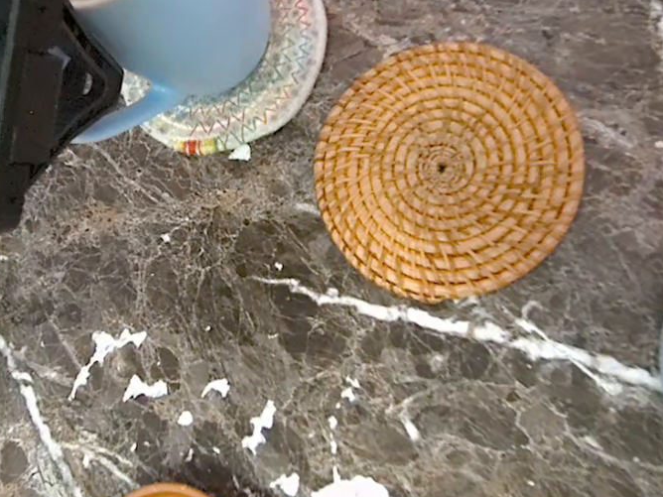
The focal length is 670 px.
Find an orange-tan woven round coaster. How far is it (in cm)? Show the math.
Location: (453, 135)
Edge pixels: (318, 196), (582, 144)
Size in the image = sqrt((582 - 318)**2 + (196 - 144)**2) = 269 px
Real size ~ 10.5 cm
Depth = focal length * real size / size in the image = 670 * 10.5 / 269 = 26.2 cm
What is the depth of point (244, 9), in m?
0.264
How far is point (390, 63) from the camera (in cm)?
29.7
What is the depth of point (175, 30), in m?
0.246
